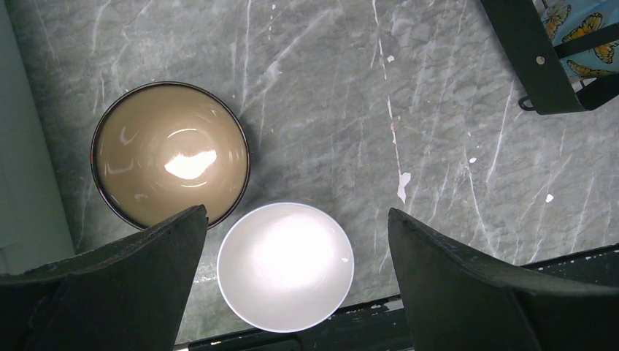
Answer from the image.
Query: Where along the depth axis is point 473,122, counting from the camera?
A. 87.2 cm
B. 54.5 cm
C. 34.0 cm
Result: C. 34.0 cm
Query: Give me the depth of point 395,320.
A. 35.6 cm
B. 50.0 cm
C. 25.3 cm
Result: A. 35.6 cm
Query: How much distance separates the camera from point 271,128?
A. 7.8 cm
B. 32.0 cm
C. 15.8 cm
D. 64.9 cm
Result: B. 32.0 cm
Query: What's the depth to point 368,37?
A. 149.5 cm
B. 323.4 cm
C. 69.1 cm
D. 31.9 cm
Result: D. 31.9 cm
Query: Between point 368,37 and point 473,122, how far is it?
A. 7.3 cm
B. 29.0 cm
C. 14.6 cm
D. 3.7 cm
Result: C. 14.6 cm
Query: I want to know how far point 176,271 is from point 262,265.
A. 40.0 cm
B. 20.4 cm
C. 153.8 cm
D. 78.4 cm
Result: B. 20.4 cm
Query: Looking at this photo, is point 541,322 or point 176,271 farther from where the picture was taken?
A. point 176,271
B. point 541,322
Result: A. point 176,271
